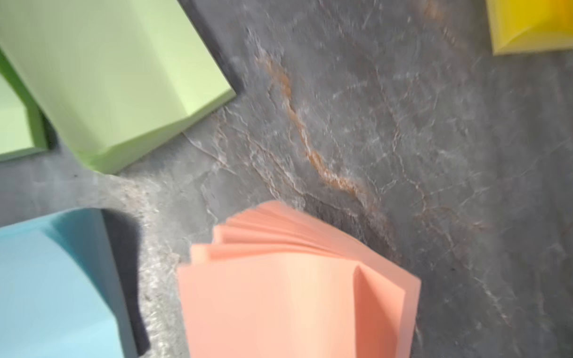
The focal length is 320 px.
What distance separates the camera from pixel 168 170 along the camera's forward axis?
188 millimetres

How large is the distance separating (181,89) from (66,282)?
10.0 cm

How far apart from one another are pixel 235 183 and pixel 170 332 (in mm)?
82

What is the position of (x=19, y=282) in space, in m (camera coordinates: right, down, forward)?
(-0.114, 0.044, 0.162)

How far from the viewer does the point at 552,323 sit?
0.525ft

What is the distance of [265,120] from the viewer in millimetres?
187

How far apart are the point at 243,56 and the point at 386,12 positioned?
0.283 ft

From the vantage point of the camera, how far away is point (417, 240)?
0.172 meters

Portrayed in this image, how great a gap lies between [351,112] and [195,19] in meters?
0.098

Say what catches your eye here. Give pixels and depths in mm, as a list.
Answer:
- grey table [506,180]: 172 mm

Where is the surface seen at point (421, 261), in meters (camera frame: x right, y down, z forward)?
(0.079, 0.045, 0.171)

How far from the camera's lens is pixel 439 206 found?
0.173 metres

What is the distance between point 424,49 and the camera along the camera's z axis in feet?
0.604

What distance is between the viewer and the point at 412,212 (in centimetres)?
17.4

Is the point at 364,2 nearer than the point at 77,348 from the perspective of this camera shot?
No

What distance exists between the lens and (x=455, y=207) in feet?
0.566

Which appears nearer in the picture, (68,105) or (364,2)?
(68,105)
